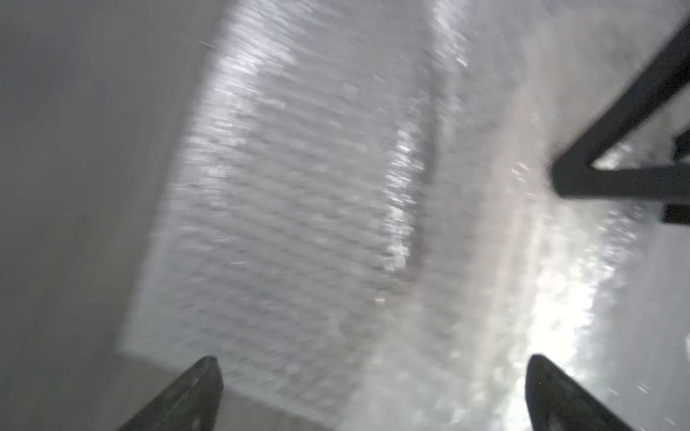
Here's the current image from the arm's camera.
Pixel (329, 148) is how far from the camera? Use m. around 0.193 metres
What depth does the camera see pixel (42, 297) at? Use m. around 0.207 metres
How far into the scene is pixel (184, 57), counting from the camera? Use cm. around 20.7 centimetres
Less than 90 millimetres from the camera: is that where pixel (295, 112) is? no
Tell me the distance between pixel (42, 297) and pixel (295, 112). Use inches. around 7.5 inches
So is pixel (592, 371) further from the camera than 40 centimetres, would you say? no
